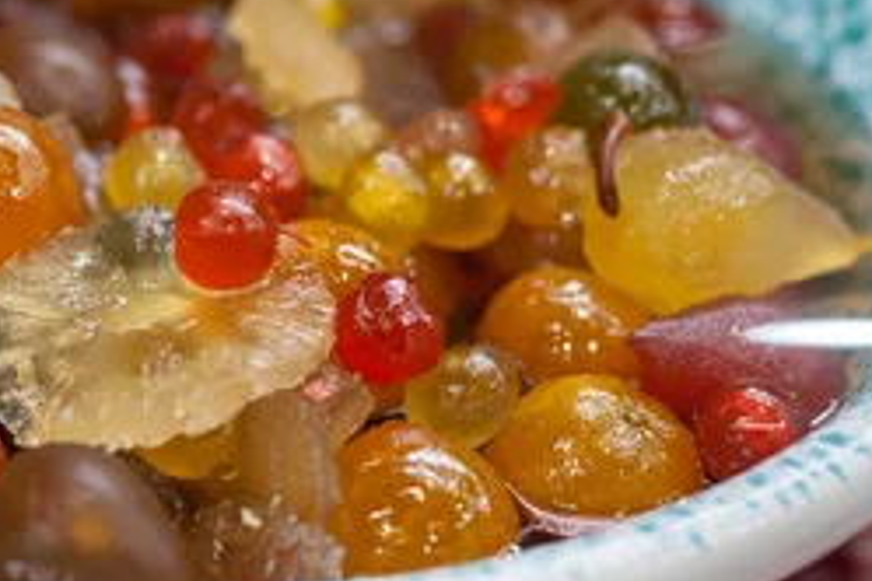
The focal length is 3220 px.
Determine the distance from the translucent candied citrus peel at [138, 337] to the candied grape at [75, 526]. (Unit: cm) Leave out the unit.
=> 4.6
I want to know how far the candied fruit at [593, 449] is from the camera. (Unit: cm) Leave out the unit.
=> 59.3
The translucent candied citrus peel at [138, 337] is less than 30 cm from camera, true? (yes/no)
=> No
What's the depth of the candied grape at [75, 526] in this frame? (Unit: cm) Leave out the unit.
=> 55.3
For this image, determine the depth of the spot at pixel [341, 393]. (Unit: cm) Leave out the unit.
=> 59.3
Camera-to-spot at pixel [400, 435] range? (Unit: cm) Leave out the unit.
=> 59.3
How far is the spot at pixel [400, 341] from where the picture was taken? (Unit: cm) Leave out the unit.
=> 59.3
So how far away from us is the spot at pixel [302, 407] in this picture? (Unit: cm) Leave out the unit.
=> 58.4
